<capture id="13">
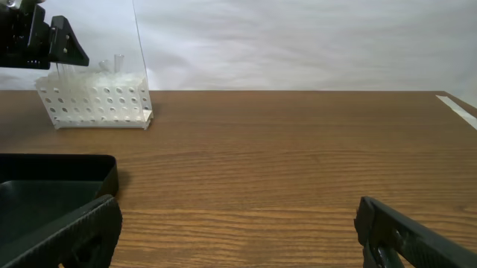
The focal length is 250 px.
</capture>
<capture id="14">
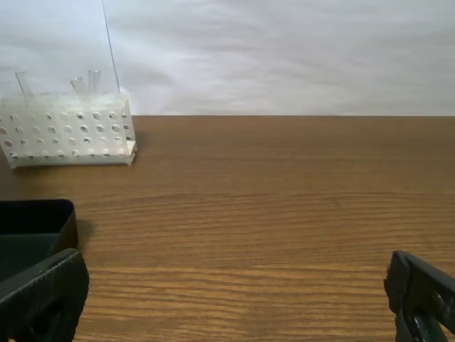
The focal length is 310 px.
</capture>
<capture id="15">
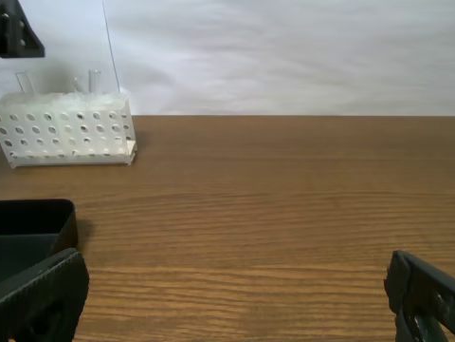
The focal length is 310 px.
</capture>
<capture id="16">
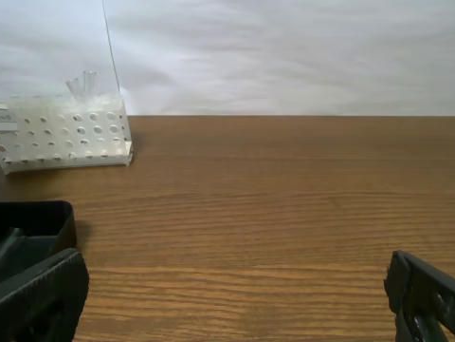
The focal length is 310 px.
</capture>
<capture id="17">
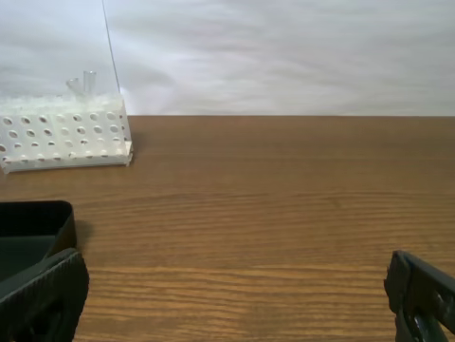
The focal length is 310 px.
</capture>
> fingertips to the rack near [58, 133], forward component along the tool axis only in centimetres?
33.3
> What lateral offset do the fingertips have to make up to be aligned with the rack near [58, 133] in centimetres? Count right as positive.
-25.7
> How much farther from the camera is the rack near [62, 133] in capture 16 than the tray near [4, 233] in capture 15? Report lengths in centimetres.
10.0
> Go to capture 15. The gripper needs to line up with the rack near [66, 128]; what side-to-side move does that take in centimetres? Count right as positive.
-24.4
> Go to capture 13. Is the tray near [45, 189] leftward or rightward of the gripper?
left
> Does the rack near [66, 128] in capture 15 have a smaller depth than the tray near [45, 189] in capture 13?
No.
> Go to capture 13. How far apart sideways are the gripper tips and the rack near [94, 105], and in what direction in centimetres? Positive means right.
-26.4
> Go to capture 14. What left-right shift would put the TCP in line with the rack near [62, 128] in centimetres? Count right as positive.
-25.0
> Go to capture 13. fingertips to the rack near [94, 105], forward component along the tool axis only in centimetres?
33.3
